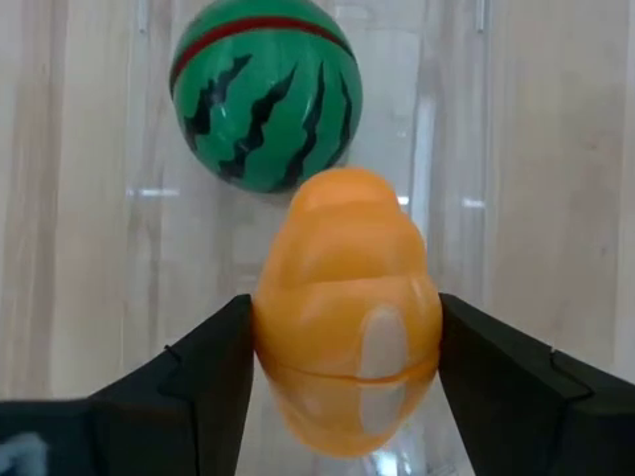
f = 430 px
- Is the spot at pixel (232, 87) nearer to the point the photo was taken from than the spot at pixel (593, 357)? Write 1 for yes and 0 for no.
- 1
- Is the distance from the camera to the spot at pixel (89, 287) smaller than the distance from the camera to the green ball near (263, 93)? Write 1 for yes and 0 for no.
- 0
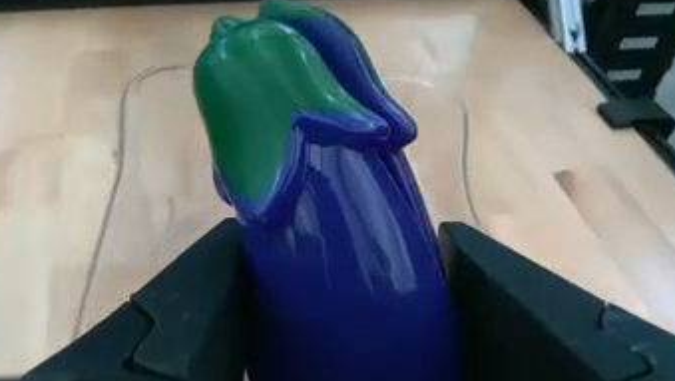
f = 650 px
- Is the spot at pixel (349, 358) nearer to the point the photo was taken from than the spot at pixel (480, 64)? Write 1 for yes and 0 for no.
- 1
- Is the distance from the camera to the spot at pixel (560, 182) smaller than the distance from the camera to the eggplant near (339, 276)? Write 1 for yes and 0 for no.
- 0
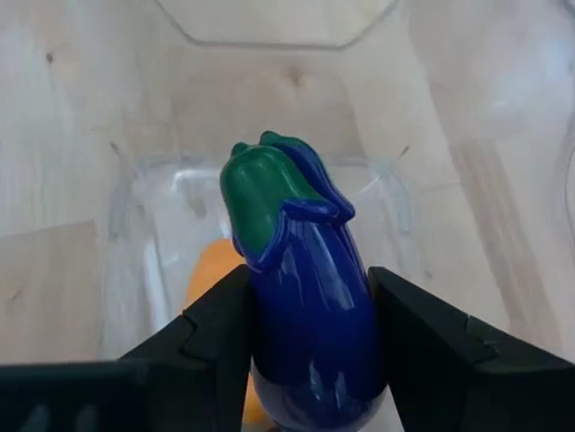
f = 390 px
- Is the eggplant near (303, 299) nearer to the point the photo was taken from than the spot at pixel (458, 401)? Write 1 for yes and 0 for no.
- 0
- Is the distance from the camera to the spot at pixel (319, 55) smaller than the distance from the camera to the spot at pixel (242, 361)? Write 1 for yes and 0 for no.
- 0
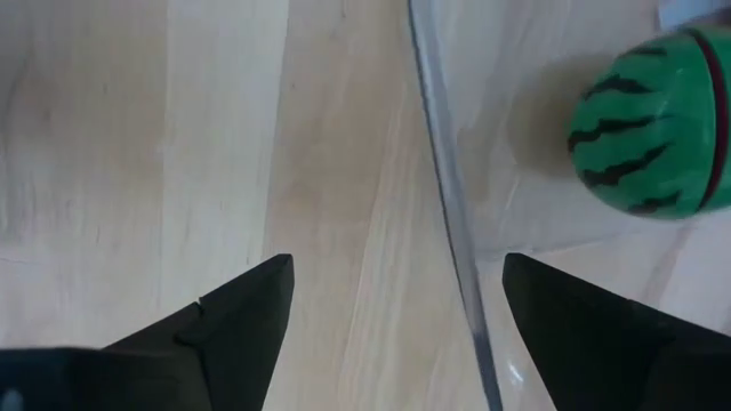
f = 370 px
- Is the distance from the camera to the spot at pixel (40, 158) smaller than the distance from the camera to the spot at pixel (594, 388)? Write 1 for yes and 0 for no.
- 0
